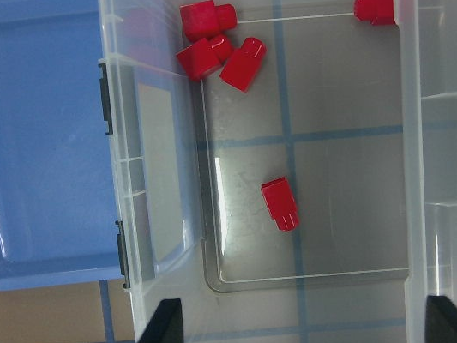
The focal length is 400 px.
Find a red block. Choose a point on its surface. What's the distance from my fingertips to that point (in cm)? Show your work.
Where the fingertips would meet: pixel (301, 305), depth ≈ 16.0 cm
Red block: pixel (279, 199), depth ≈ 43.7 cm
Forward = object depth − fingertip depth = 43.7 − 16.0 = 27.7 cm
Right of the fingertips ≈ -0.3 cm
Down from the fingertips ≈ -1.7 cm
Total distance = √(forward² + right² + down²) = √(27.7² + (-0.3)² + (-1.7)²) = 27.8 cm
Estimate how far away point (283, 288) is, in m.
0.48
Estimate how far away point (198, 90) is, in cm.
45.6
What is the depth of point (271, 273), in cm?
47.9
